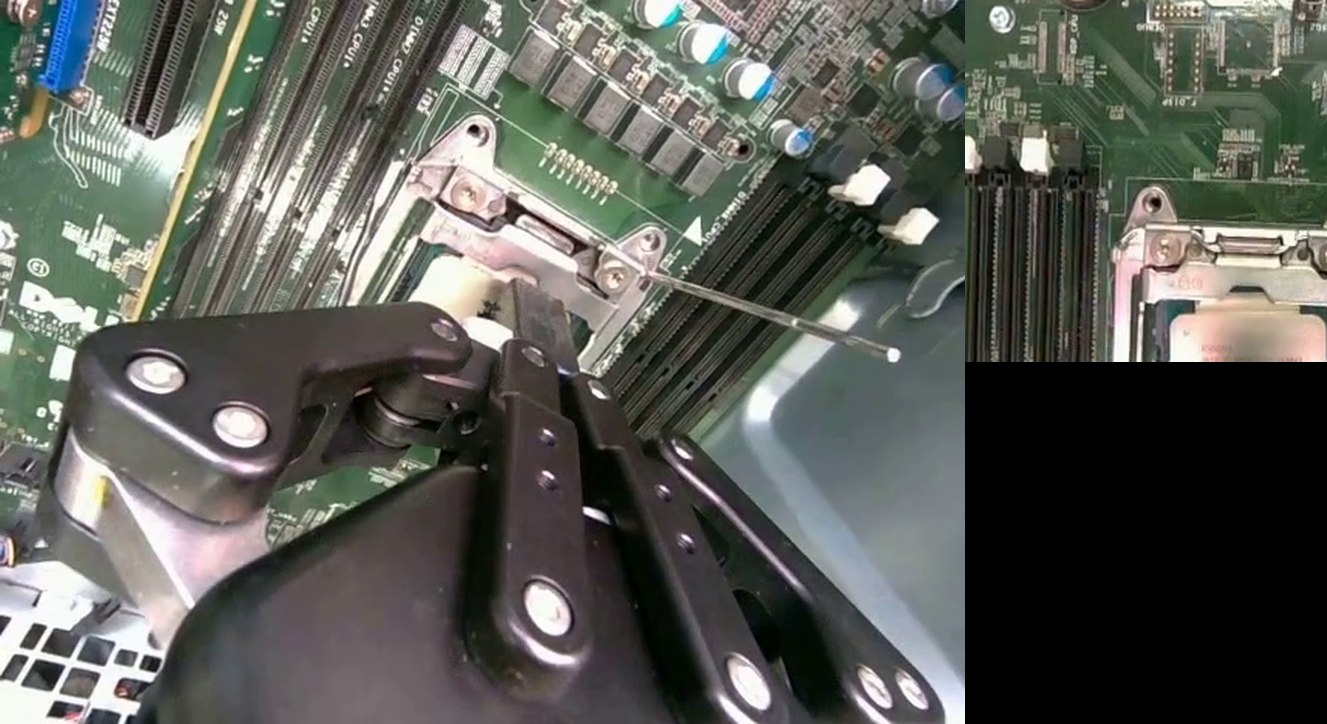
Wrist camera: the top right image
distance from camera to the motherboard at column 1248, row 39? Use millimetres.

172 millimetres

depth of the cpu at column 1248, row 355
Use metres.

0.164 metres

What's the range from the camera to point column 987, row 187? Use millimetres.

176 millimetres

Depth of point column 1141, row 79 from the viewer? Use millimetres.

177 millimetres

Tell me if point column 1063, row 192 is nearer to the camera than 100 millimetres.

No

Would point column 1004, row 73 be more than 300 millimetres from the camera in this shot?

No

